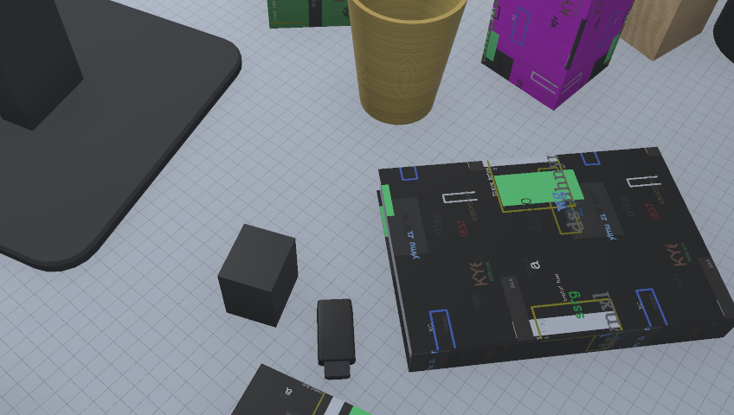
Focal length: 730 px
Query: Please compare the point at (99,162) and the point at (414,355) and say which is nearer to the camera.
Result: the point at (414,355)
Query: Compute the depth of the book @ (546,258) in camera coordinates. Roughly is fine.
Result: 421 millimetres
Query: How far from the camera would you say the block @ (259,275) is? Roughly is fine.
Result: 387 millimetres
Query: How far into the scene is the point at (473,179), counting from the camera? Roughly is fine.
Result: 455 millimetres
Query: Please determine how far apart the plug @ (336,337) and the book @ (546,258) are. Roughly is fine.
Result: 130 millimetres
Query: Estimate how far from the lens the plug @ (336,337) is. Roughly is fine.
Result: 403 millimetres
Query: what depth is the point at (149,226) at
Roughly is fine.
Result: 453 millimetres
